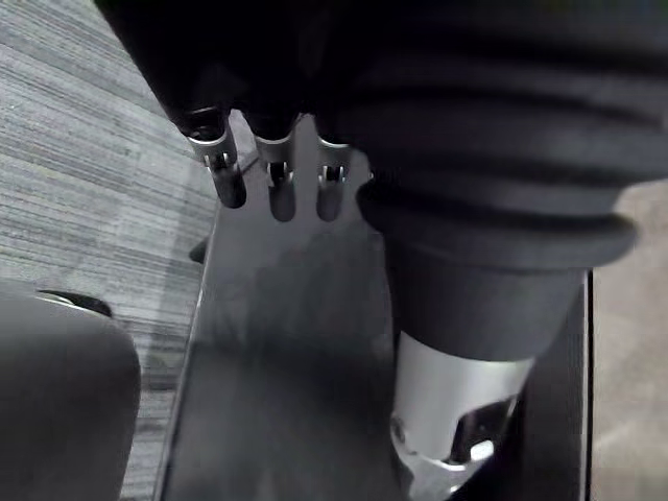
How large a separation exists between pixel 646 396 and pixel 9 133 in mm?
711

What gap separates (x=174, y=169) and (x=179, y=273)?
0.189 meters

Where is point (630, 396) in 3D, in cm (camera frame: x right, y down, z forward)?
(6.6, 3.1, 7.1)

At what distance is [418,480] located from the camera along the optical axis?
0.092m

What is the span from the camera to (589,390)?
7.4cm

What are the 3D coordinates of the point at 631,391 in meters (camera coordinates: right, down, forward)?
(0.066, 0.030, 0.071)

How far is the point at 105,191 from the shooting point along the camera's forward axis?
0.512 metres

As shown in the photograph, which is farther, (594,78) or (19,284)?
(19,284)

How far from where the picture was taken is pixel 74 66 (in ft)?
1.634

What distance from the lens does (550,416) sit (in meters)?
0.080

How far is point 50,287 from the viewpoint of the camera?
46.6 cm

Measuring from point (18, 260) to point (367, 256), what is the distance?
1.808 ft

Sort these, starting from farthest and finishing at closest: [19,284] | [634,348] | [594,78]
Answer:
[19,284], [634,348], [594,78]

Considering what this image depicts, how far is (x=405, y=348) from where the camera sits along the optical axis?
0.076m

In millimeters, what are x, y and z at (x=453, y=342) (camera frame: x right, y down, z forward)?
(23, 17, 65)

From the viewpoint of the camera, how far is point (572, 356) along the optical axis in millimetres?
77

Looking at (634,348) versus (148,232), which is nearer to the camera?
(634,348)

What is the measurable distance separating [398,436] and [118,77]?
692 millimetres

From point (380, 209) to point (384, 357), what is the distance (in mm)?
111

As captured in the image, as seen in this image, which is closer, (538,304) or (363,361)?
(538,304)

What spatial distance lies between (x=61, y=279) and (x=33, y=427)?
1.414ft

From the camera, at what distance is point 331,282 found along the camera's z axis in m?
0.199

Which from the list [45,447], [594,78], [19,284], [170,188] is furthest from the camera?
[170,188]
